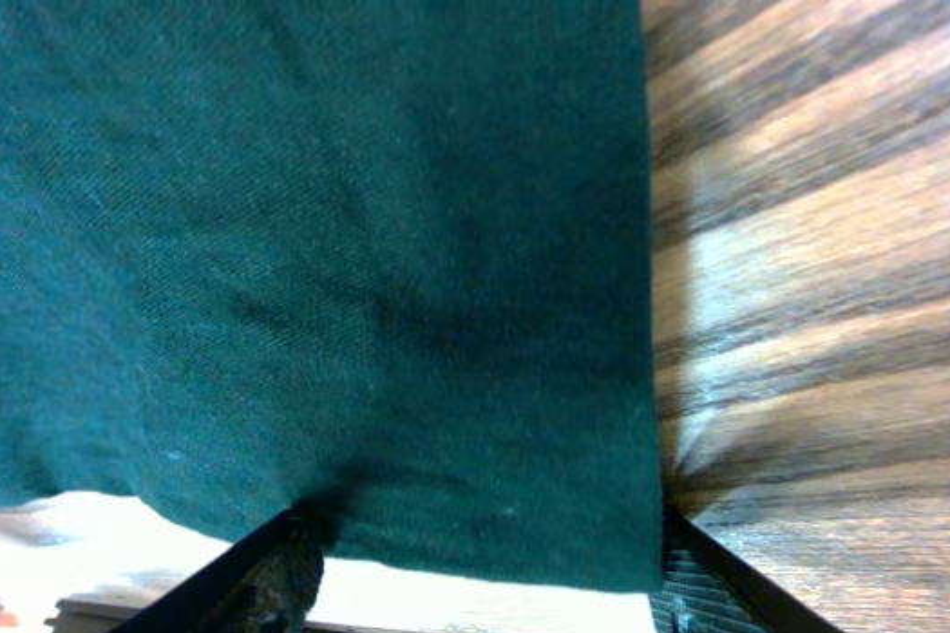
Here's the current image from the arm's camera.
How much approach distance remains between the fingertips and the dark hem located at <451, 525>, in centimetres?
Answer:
0.7 centimetres.
